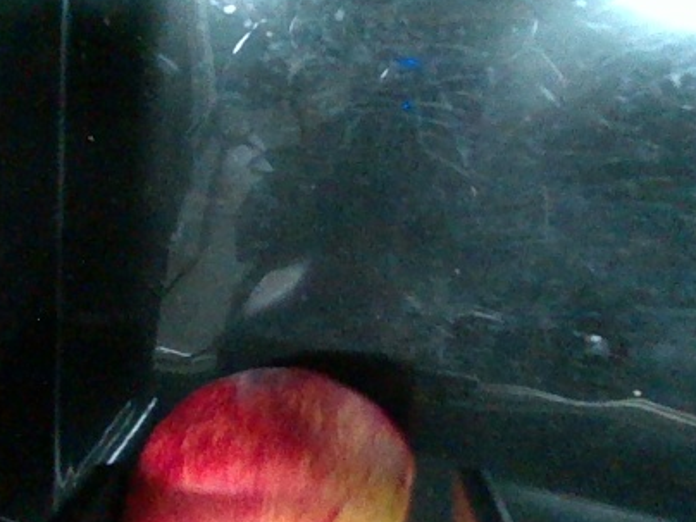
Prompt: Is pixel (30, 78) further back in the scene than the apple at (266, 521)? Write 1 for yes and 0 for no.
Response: 1

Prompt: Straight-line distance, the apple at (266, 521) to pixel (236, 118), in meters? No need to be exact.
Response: about 0.10 meters

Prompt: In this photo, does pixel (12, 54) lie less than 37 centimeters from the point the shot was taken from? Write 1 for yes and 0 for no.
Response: 1

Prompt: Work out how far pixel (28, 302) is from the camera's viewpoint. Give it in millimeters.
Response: about 179 millimeters

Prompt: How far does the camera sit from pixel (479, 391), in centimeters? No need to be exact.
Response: about 18 centimeters

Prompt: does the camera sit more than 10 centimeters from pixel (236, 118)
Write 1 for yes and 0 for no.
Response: 1

